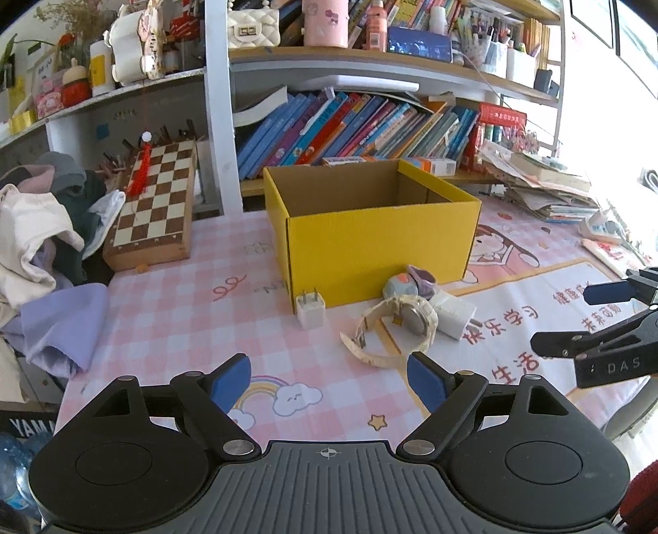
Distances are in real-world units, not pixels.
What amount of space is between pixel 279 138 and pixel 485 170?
0.58m

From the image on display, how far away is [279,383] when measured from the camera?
0.892 ft

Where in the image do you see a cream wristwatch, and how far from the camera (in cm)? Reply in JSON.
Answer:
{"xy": [399, 328], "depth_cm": 33.2}

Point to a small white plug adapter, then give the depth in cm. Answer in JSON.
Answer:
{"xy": [310, 310], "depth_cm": 31.9}

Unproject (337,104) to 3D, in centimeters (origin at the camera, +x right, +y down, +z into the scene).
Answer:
(1.7, -40.0, 60.2)

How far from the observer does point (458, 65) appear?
0.53m

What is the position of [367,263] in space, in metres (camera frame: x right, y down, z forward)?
(0.041, -0.021, 0.337)

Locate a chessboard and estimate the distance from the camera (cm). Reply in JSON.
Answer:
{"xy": [154, 201], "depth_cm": 44.7}

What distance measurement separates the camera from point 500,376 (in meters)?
0.27

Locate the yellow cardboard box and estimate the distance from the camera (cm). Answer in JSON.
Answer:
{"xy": [378, 250], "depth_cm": 33.0}

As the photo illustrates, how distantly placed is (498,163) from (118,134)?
1.02 metres

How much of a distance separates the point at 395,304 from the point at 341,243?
0.09 m

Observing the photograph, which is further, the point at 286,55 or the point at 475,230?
the point at 286,55

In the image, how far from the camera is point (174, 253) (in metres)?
0.43

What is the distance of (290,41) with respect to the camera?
0.48 m

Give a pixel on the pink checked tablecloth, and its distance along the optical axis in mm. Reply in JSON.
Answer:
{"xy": [172, 295], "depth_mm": 376}

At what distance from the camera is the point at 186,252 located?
43.9 centimetres

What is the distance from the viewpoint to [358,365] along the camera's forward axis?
0.29m

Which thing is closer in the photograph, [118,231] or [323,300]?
[323,300]

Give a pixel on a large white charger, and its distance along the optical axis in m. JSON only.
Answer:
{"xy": [454, 316], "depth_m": 0.307}

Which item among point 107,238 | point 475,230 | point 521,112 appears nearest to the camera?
point 475,230

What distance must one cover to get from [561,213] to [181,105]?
103.0cm

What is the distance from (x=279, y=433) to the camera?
0.754 feet
